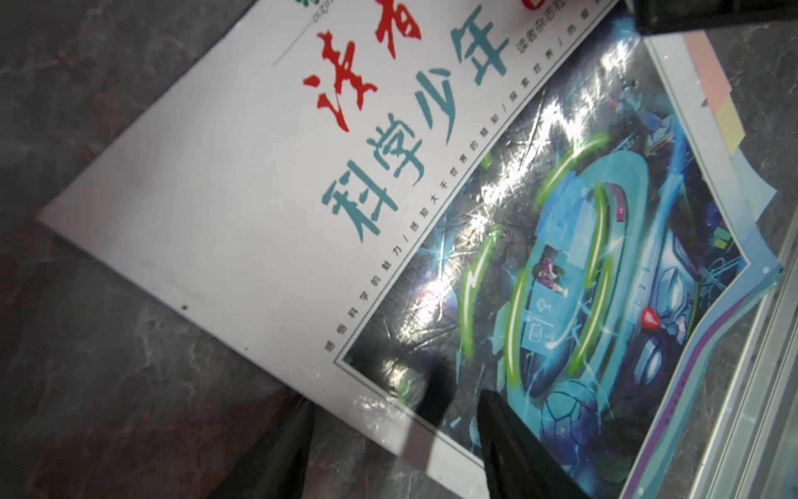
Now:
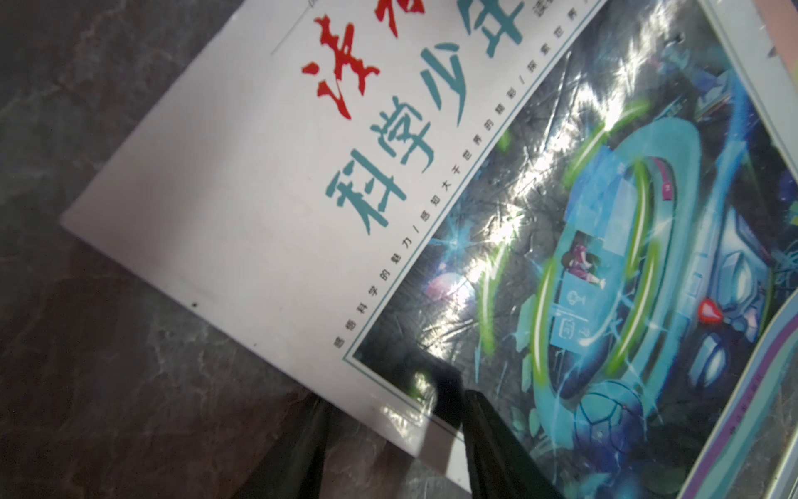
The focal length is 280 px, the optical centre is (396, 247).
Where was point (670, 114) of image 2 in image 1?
[625, 148]
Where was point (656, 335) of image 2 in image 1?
[609, 339]
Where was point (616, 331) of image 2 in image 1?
[577, 335]
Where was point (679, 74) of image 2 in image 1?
[633, 114]
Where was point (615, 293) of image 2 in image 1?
[576, 301]
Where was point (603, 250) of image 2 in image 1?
[567, 262]
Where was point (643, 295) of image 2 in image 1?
[599, 303]
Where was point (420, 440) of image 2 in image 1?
[403, 439]
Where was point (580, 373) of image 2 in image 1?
[546, 373]
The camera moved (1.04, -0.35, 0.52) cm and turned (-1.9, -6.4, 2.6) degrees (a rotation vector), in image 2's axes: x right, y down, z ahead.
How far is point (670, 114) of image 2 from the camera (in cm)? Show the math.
Same point in image 1: (625, 148)
Lens distortion: small, but non-square pixels can throw off triangulation
Depth by eye ≈ 11.5 cm
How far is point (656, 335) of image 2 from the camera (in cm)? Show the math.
Same point in image 1: (609, 339)
Lens distortion: small
Without the rotation = (609, 339) rotated by (1.9, 6.4, -2.6) degrees = (665, 326)
Parallax in x = 665 - 656 = 9 px, too small to triangulate
Depth by eye ≈ 12.0 cm
